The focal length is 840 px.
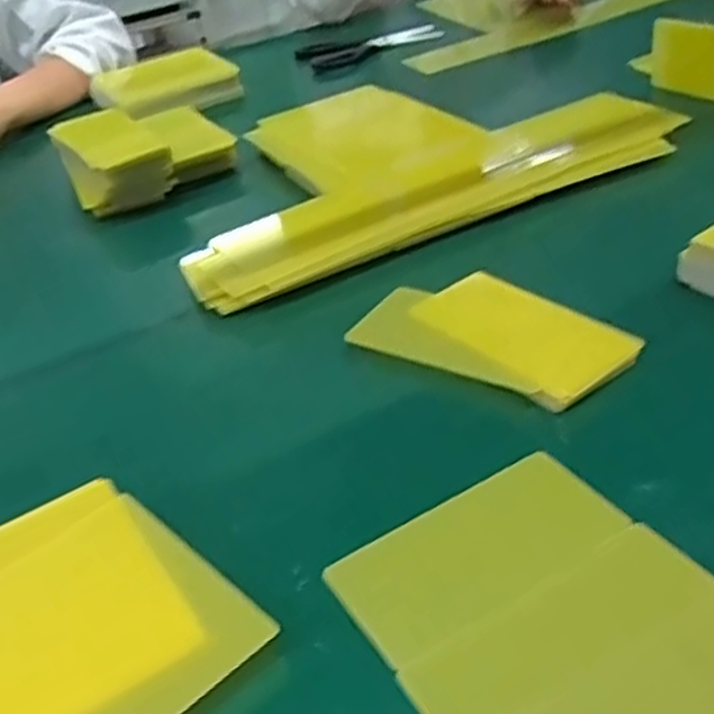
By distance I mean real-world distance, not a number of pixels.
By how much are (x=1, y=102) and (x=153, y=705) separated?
0.782 metres

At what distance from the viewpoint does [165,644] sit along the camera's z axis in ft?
1.216

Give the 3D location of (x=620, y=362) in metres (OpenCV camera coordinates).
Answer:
(0.154, 0.003, 0.492)

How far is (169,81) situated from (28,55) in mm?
225

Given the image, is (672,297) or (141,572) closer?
(141,572)

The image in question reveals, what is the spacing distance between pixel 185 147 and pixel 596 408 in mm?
488

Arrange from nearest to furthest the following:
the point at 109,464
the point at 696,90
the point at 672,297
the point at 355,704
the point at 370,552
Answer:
the point at 355,704, the point at 370,552, the point at 109,464, the point at 672,297, the point at 696,90

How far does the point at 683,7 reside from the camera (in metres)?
1.102

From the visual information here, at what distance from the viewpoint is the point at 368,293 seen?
601mm

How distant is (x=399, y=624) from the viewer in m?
0.437

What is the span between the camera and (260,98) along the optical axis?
1180mm

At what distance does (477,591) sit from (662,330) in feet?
0.900

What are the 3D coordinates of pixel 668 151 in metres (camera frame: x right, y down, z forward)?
(0.266, -0.176, 0.722)

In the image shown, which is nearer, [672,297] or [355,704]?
[355,704]

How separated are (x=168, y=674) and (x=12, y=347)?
383mm

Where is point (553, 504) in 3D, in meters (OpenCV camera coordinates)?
(0.099, 0.074, 0.425)

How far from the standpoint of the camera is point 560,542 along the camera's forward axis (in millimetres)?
418

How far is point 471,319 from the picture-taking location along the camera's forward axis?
21.36 inches

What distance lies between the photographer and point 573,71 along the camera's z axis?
3.732ft

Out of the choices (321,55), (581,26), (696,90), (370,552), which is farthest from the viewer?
(581,26)

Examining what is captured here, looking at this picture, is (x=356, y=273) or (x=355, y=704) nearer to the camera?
(x=355, y=704)

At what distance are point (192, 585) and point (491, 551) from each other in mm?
150

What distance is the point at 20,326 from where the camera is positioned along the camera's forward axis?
681mm
